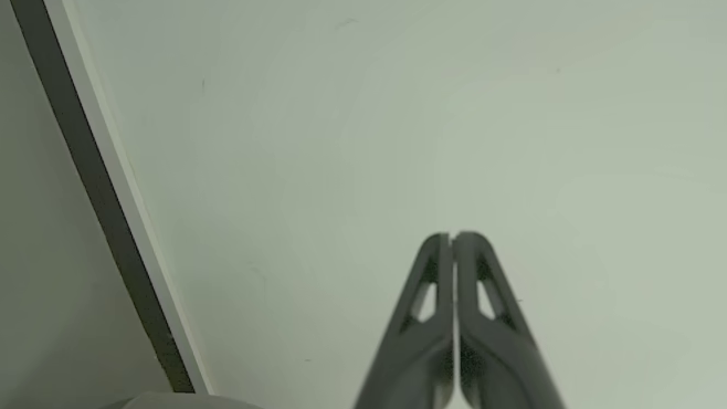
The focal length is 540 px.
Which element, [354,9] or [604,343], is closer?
[354,9]

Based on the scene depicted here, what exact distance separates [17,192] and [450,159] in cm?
50.7

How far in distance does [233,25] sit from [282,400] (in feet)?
2.17

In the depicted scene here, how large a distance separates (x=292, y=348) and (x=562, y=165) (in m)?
0.53

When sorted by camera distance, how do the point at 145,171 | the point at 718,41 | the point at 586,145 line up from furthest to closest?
the point at 145,171, the point at 586,145, the point at 718,41

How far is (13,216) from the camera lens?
0.67 meters

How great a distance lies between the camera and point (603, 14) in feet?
1.82

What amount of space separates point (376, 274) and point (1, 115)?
489 mm

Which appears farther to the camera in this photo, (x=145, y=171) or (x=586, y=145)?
(x=145, y=171)

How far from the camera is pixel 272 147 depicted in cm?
71.0

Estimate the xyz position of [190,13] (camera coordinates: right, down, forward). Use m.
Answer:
(-0.189, -0.212, 0.631)

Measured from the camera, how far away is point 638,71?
0.58 meters

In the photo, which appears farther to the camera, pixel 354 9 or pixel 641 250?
pixel 641 250

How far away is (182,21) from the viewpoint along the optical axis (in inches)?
25.06

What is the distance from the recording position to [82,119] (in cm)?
72.5

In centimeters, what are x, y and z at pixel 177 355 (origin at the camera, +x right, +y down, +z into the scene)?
(-30.7, 25.3, 95.5)

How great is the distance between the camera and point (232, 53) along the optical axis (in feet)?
2.13

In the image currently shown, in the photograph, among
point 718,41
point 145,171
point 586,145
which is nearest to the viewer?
point 718,41

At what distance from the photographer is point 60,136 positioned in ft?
2.43

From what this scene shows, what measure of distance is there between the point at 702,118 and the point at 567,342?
401mm

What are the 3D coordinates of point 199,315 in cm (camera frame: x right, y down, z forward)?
(-25.6, 17.6, 90.4)

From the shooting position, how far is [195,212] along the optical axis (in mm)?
788

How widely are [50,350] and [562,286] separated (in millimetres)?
686
